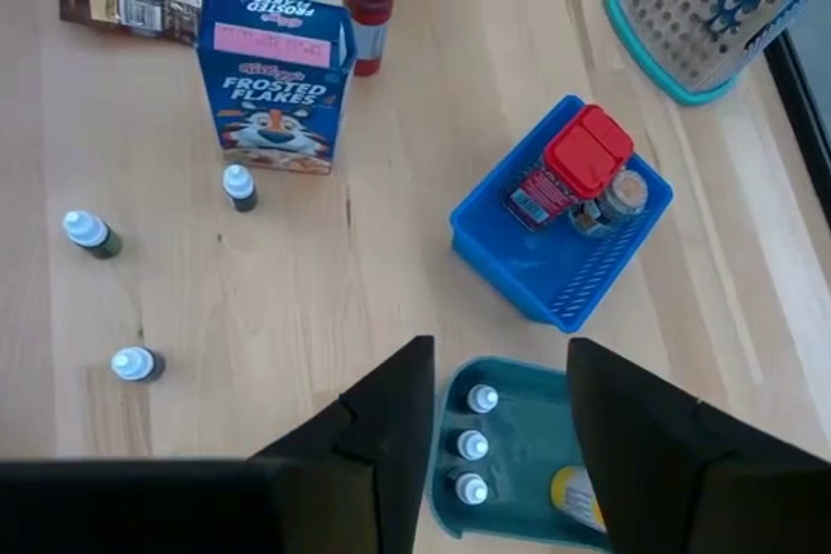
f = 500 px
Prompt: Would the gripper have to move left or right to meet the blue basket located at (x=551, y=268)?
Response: Right

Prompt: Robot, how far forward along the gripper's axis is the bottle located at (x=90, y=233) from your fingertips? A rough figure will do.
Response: About 18cm

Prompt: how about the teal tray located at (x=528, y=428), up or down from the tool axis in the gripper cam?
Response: Down

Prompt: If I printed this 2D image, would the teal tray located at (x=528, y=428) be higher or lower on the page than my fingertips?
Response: Lower

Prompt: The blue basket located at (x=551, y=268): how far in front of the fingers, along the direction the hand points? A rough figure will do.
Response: About 28cm

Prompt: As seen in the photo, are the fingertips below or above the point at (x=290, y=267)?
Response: Below

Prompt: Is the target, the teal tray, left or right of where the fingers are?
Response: Right

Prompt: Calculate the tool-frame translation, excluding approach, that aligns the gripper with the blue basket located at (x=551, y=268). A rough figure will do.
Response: Right: 6cm; down: 8cm

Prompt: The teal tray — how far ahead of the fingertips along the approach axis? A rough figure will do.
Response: About 20cm

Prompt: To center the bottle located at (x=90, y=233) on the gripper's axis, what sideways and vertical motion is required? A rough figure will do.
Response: Left: 22cm; down: 2cm

